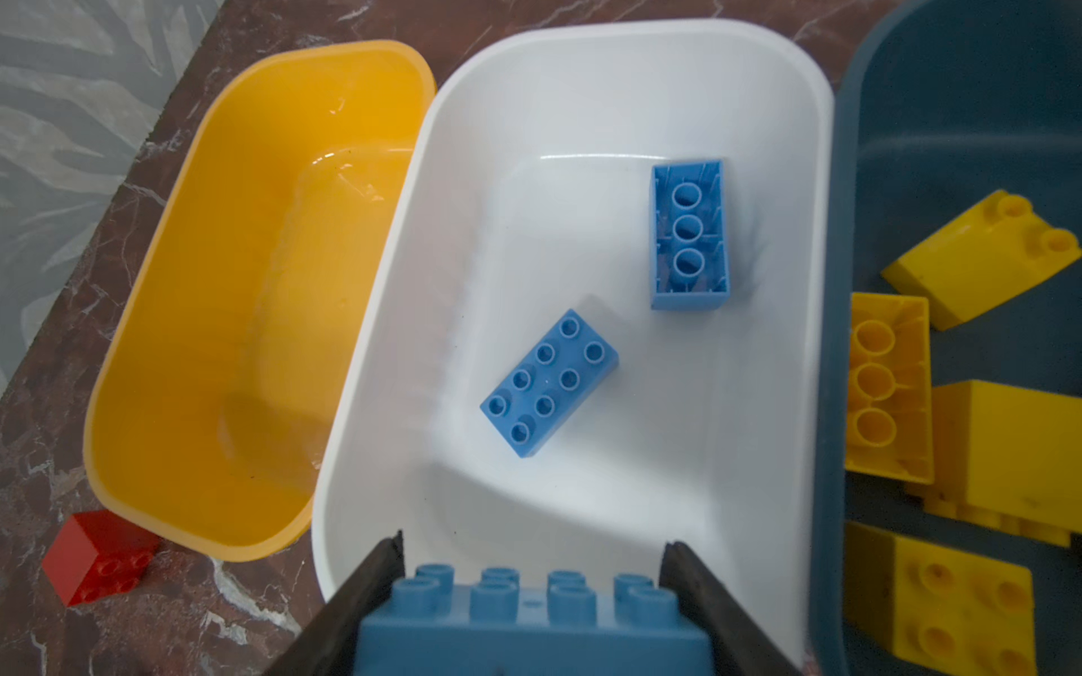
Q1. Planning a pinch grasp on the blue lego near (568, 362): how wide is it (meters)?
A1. 0.033 m

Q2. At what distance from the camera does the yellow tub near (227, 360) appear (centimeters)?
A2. 25.1 cm

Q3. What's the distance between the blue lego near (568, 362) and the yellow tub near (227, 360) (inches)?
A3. 9.0 in

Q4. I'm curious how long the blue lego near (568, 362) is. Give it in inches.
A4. 2.5 in

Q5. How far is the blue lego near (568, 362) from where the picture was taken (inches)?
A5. 7.0 in

